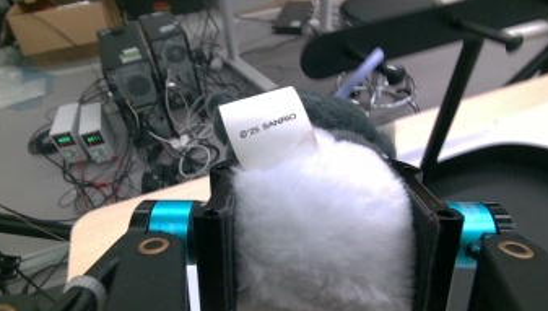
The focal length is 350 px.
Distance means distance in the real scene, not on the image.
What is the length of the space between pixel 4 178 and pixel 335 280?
1762 millimetres

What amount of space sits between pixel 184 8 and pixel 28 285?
2.049m

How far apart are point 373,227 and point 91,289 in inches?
2.28

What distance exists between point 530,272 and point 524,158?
1.143 ft

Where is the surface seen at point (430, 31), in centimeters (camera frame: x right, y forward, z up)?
(8.5, 19.3, 6.7)

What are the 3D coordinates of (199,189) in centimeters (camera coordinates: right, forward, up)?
(-8.4, 39.6, -3.8)

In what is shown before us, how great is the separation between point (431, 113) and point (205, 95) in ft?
4.443

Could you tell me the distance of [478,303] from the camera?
69mm

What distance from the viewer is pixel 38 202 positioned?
4.330 ft

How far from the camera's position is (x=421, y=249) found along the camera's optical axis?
0.077 m

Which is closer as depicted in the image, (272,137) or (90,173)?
(272,137)

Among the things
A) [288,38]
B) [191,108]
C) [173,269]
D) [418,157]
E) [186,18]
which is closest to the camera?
[173,269]

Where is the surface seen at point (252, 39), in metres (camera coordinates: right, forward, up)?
(-0.125, 2.129, 0.686)

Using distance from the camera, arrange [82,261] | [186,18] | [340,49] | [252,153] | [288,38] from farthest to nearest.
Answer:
[186,18], [288,38], [82,261], [340,49], [252,153]

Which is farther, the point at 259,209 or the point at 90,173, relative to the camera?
the point at 90,173

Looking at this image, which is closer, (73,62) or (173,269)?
(173,269)

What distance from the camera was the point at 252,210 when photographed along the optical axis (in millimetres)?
83

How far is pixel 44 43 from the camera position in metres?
2.001

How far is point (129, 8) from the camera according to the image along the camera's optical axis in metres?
2.389

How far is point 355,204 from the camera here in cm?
7.9

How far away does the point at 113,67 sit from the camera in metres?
1.238

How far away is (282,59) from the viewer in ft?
6.295

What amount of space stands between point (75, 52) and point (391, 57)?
232.8cm
